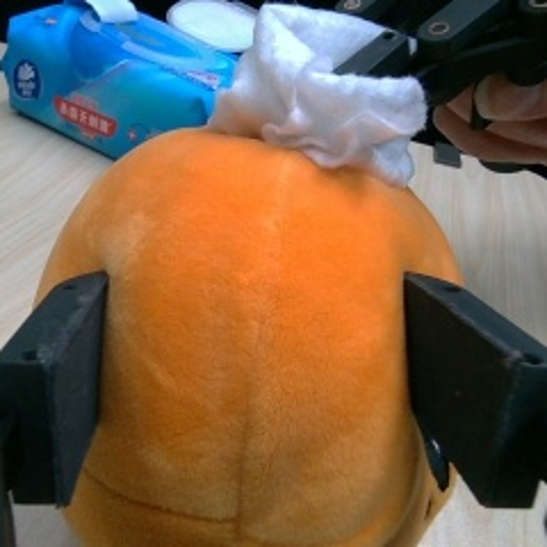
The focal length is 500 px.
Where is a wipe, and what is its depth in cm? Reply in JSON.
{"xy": [349, 119], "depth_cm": 9.8}
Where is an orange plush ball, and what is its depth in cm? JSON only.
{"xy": [258, 450], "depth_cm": 7.5}
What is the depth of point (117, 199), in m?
0.093
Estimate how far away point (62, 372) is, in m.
0.067
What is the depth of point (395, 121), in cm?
9.6
